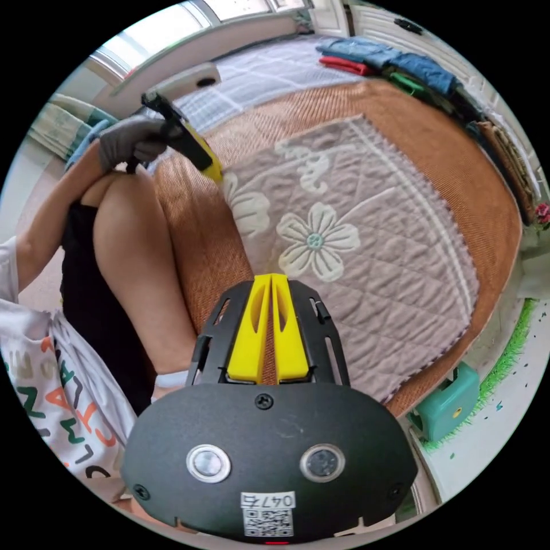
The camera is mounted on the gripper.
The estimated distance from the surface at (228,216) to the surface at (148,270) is 15 centimeters.
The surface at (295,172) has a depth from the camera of 23 centimeters.
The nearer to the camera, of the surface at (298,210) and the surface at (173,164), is the surface at (298,210).
